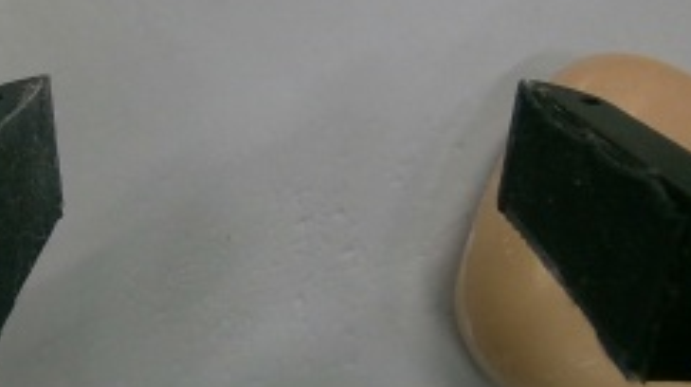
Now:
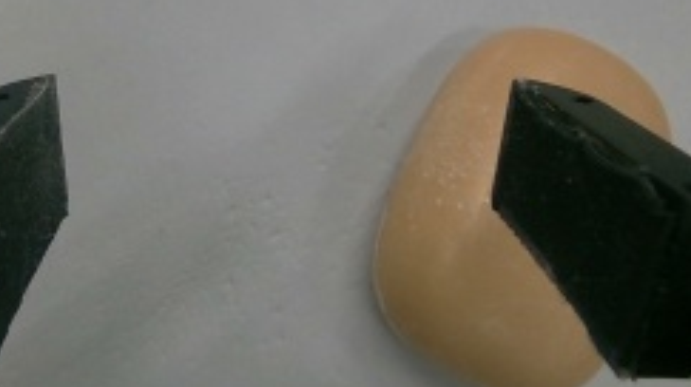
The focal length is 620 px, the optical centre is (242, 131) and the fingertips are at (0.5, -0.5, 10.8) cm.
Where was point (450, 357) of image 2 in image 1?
out of view
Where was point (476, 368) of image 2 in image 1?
out of view
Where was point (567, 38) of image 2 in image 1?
[657, 67]
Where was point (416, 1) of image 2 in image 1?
[491, 21]
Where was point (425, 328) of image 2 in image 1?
[518, 362]
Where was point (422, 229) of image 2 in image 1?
[515, 254]
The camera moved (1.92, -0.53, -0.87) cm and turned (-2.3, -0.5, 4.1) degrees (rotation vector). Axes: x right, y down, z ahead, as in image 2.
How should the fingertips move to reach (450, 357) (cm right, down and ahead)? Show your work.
In image 1: out of view, so can't triangulate
Depth by eye ≈ 12.7 cm
Right of the camera = (x - centre x) × depth / focal length = (450 - 242) × 12.7 / 620 = 4.3 cm
Down from the camera = (y - centre y) × depth / focal length = (357 - 131) × 12.7 / 620 = 4.6 cm
From the fingertips = (right, down, depth) - fingertips = (4.3, 4.6, 12.7) - (0.5, -0.5, 10.8) = (3.8, 5.1, 1.9) cm
Would the fingertips close on that exact spot? no
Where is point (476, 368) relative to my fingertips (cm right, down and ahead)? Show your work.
In image 1: out of view, so can't triangulate
Depth by eye ≈ 12.6 cm
Right of the camera = (x - centre x) × depth / focal length = (476 - 242) × 12.6 / 620 = 4.8 cm
Down from the camera = (y - centre y) × depth / focal length = (368 - 131) × 12.6 / 620 = 4.8 cm
From the fingertips = (right, down, depth) - fingertips = (4.8, 4.8, 12.6) - (0.5, -0.5, 10.8) = (4.3, 5.3, 1.8) cm
Would the fingertips close on that exact spot? no
